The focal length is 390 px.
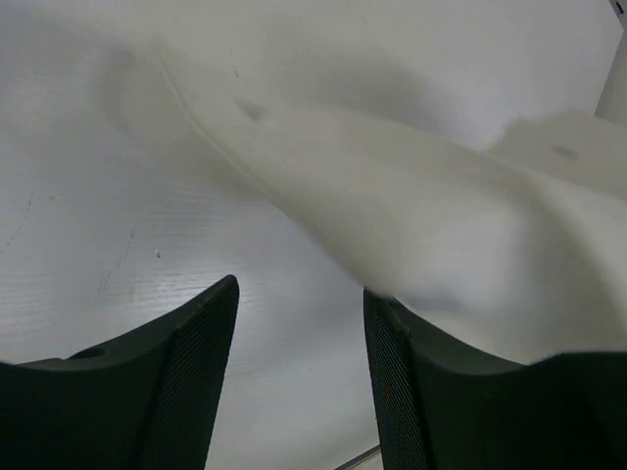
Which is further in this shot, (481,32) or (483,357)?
(481,32)

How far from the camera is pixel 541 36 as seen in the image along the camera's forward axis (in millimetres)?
476

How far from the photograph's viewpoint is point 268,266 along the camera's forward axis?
0.303 metres

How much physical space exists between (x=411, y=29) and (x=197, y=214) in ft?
0.791

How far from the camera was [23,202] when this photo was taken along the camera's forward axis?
7.41 inches

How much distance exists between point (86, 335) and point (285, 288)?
0.150 meters

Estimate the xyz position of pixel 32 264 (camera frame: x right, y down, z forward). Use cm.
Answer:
(-14.9, 1.4, 19.9)

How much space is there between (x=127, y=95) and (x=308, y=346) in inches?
10.28

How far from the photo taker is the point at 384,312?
0.334ft

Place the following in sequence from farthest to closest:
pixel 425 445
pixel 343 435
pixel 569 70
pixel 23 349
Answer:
pixel 569 70
pixel 343 435
pixel 23 349
pixel 425 445

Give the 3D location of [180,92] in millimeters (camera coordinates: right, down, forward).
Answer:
(-77, -86, 220)

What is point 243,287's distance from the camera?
0.293m

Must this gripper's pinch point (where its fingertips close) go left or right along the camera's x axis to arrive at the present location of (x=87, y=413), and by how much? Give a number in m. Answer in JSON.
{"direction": "left", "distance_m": 0.025}

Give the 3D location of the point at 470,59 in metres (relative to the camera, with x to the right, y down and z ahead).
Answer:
(0.165, -0.187, 0.388)

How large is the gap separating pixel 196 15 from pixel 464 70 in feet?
0.943

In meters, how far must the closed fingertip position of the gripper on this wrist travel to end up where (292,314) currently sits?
0.195

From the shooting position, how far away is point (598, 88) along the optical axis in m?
0.671

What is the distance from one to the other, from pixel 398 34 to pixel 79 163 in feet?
0.859

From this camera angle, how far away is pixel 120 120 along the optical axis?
205 millimetres

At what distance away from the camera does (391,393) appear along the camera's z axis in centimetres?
9.1

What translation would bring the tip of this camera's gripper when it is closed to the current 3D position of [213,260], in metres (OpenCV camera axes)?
(-0.064, -0.001, 0.119)

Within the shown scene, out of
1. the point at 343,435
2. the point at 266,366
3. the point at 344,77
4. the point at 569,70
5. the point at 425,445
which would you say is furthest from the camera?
the point at 569,70

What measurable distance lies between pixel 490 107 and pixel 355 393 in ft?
1.233

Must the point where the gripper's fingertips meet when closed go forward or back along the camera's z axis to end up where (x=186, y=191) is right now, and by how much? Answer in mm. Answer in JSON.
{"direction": "forward", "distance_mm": 92}

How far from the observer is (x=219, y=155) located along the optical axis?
0.248 m

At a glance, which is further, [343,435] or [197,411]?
[343,435]

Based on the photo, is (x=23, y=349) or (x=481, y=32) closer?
(x=23, y=349)
